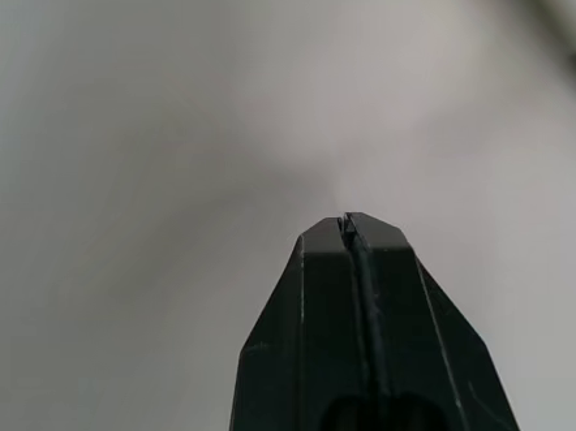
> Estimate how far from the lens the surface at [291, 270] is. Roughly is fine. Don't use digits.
Seven centimetres.
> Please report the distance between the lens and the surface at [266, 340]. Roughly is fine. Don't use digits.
Six centimetres.
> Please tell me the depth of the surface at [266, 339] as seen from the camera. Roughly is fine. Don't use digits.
Six centimetres.
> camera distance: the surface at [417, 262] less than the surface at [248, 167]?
Yes.
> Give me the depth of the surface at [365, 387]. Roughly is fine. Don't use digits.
Six centimetres.
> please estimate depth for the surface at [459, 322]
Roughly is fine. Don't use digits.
Six centimetres.
